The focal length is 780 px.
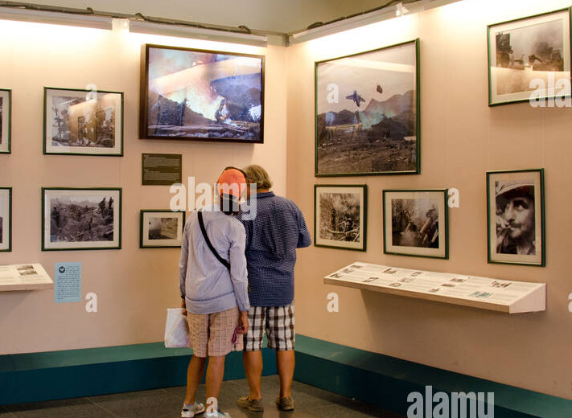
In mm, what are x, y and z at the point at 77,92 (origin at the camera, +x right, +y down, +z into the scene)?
(-2173, -1223, 7997)

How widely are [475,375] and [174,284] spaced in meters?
3.36

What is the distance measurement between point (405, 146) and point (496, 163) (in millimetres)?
1080

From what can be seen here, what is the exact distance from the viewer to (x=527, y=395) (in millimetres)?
6546

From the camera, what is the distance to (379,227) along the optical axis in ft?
26.9

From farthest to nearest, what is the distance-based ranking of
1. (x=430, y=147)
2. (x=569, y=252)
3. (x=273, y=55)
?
(x=273, y=55) → (x=430, y=147) → (x=569, y=252)

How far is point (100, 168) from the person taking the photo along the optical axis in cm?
815

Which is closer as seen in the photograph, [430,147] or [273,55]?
[430,147]

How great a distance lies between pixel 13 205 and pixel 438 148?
421cm

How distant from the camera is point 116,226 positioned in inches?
324

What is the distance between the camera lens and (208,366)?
22.1 feet

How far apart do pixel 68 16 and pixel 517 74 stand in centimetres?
428

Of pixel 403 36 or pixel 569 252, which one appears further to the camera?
pixel 403 36

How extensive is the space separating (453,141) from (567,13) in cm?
150

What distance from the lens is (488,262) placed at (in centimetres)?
710

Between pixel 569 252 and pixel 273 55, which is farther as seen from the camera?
pixel 273 55

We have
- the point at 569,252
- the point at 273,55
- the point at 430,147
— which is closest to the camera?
the point at 569,252

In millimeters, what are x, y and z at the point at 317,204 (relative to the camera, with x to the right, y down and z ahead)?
(351, -48, 8978)

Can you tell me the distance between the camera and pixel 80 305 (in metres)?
8.05

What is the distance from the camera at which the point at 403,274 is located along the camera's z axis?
7.68 meters

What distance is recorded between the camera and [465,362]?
288 inches

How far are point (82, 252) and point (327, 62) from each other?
3408 millimetres

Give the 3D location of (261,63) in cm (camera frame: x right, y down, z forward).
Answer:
(-29, -168, 907)
